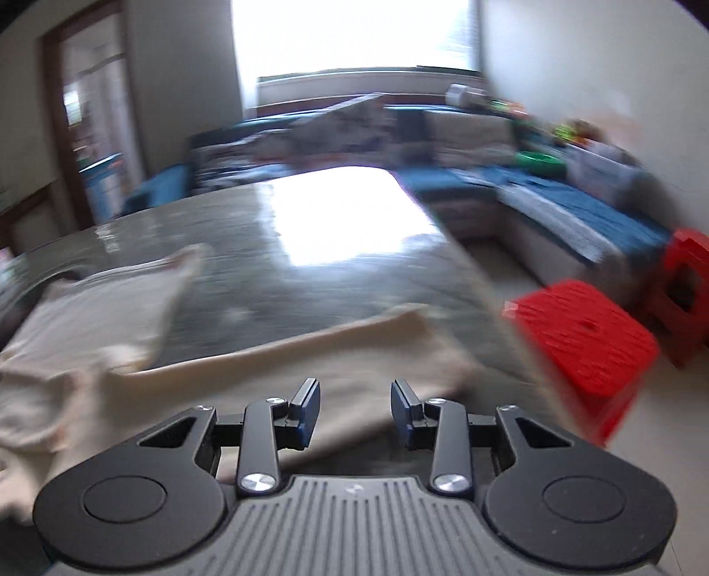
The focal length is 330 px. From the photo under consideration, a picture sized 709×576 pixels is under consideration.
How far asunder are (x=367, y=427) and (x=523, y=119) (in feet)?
8.411

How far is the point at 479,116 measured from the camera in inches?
71.31

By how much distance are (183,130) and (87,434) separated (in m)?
2.232

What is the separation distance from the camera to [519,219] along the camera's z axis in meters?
1.439

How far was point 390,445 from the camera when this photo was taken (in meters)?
0.164

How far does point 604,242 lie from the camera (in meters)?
0.981

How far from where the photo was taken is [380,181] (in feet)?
1.756

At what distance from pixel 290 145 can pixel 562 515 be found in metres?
2.063

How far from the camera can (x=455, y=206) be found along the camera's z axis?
1.556 meters

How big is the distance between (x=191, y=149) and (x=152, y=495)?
222.0 cm

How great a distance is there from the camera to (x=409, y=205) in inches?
17.15

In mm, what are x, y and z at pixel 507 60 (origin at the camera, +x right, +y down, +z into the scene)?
(1277, -2060, 1955)

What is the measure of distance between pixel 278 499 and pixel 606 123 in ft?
7.464

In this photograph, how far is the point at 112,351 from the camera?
0.743 ft

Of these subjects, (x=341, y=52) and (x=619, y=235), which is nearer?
(x=619, y=235)

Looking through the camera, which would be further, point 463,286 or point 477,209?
point 477,209

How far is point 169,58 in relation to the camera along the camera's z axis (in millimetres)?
1417

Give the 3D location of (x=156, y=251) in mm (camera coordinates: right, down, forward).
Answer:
(-275, -78, 397)

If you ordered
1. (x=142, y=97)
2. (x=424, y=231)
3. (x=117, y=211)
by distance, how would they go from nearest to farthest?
1. (x=424, y=231)
2. (x=142, y=97)
3. (x=117, y=211)

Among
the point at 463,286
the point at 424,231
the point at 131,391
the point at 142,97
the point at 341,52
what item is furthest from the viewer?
the point at 341,52

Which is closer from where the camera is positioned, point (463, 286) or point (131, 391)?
point (131, 391)

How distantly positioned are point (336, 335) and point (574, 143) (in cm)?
212.7

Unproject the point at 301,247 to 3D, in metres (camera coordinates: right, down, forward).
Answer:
(-0.058, -0.065, 0.356)
